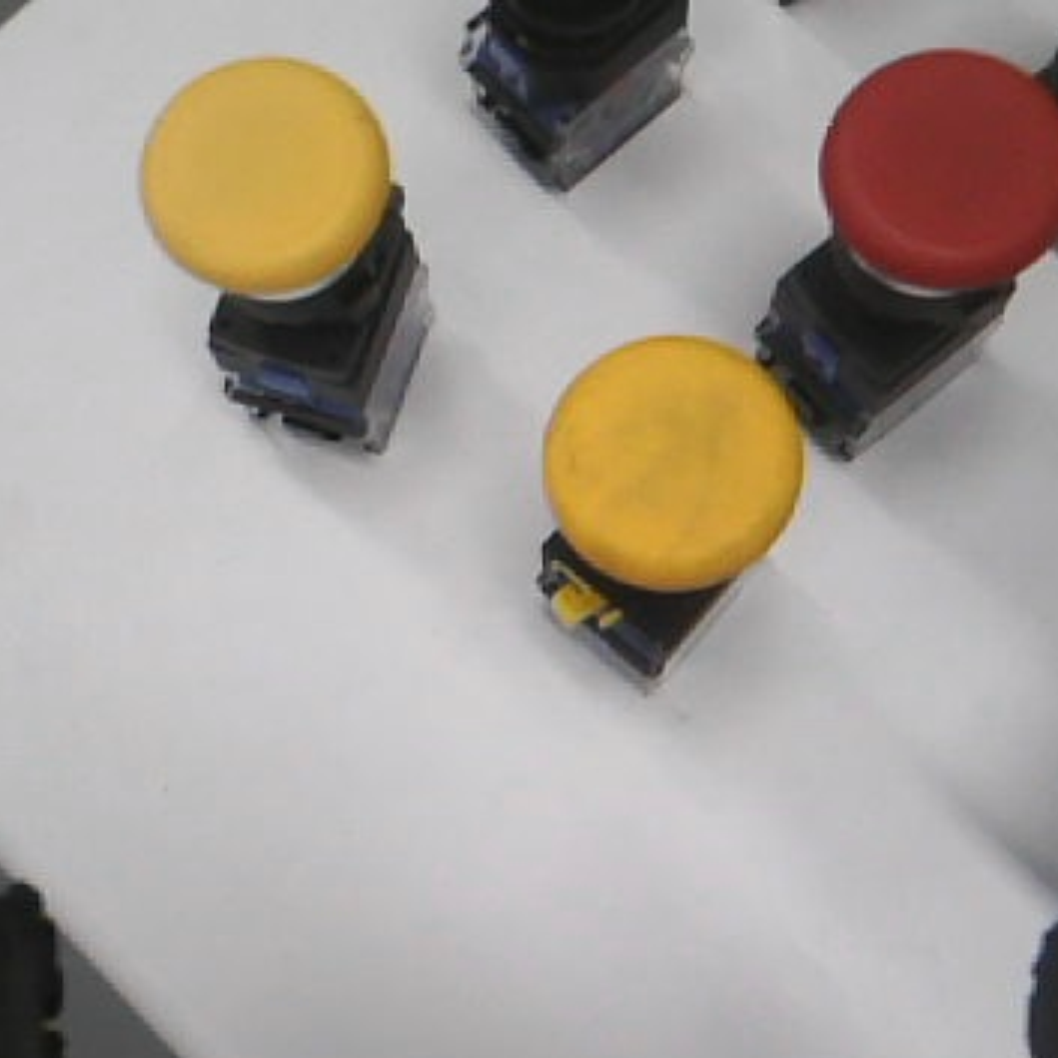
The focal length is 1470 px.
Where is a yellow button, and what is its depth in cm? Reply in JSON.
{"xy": [268, 163], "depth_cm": 22.4}
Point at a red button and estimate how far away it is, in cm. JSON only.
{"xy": [948, 166], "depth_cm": 22.0}
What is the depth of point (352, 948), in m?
0.272
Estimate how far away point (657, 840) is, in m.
0.274
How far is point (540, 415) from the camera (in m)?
0.294
